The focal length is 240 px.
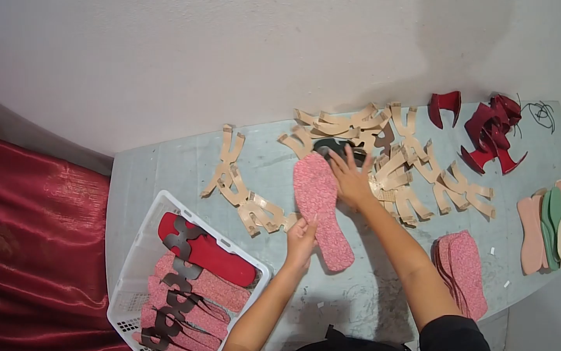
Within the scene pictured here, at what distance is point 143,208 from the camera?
29.49 inches

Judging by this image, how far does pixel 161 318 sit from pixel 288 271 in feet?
1.317

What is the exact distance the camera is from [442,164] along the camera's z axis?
0.564 metres

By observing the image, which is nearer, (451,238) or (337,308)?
(451,238)

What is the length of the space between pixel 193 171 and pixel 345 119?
0.498 meters

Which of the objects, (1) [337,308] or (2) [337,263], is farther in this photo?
(1) [337,308]

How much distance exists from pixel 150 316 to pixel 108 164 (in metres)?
0.668

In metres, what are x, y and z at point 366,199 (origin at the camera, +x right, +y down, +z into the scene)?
(0.180, 0.052, 0.482)

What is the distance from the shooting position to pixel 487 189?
1.613ft

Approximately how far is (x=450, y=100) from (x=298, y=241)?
1.955 ft

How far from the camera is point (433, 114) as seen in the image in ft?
1.899

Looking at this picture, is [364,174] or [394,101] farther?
[394,101]

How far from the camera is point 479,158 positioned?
53.4 centimetres

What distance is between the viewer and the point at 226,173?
27.54 inches

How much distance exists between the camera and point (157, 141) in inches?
31.56

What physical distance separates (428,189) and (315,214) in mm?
342

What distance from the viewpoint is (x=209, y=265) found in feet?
1.621

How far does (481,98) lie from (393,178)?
441mm

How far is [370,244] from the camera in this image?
0.567 m

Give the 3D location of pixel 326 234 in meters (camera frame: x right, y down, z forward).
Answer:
(0.092, 0.121, 0.472)

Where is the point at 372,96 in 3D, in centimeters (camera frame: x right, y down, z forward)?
(24.8, -21.4, 59.8)
